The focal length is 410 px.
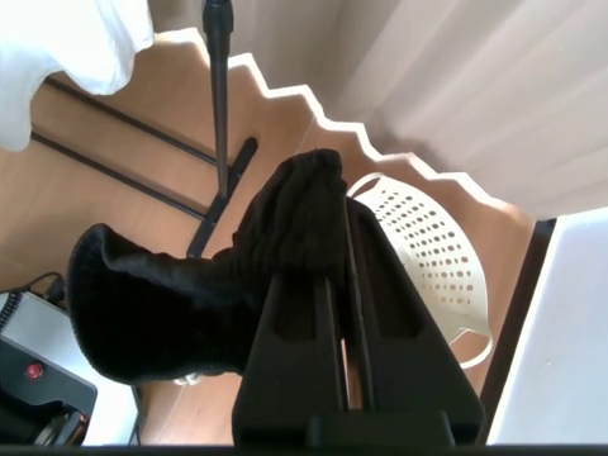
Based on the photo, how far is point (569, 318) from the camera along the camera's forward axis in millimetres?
1056

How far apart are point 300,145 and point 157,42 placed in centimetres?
52.0

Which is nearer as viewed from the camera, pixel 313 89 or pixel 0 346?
pixel 0 346

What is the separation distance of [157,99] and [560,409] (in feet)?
4.415

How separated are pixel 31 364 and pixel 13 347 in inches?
1.93

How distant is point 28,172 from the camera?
107.1 cm

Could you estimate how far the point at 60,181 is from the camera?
3.560 ft

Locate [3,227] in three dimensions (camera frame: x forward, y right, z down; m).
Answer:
(1.038, -0.787, -0.002)

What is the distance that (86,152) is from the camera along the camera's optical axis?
3.642 ft

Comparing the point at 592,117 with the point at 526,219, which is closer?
the point at 592,117

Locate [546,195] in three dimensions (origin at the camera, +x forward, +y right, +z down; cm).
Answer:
(109.4, 65.8, -8.8)

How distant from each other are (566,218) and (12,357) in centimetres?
142.6

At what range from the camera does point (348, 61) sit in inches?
38.19

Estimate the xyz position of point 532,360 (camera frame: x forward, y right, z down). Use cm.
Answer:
(112.5, 63.8, 36.9)

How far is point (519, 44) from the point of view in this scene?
0.723 meters

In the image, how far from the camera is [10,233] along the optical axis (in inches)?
40.91

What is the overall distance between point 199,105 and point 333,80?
40.7 centimetres

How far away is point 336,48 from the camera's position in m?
0.951

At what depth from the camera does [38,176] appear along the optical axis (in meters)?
1.076

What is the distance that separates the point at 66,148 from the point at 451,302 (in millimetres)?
1103
